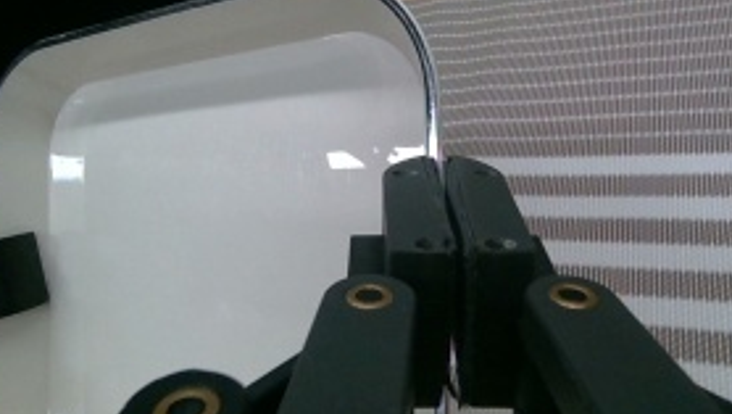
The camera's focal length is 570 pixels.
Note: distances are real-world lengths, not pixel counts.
Point [233, 230] is how far from point [132, 93]?
Approximately 5.8 centimetres.

Find the tray. Give the pixel, then the depth in cm.
[217, 199], 16.9 centimetres

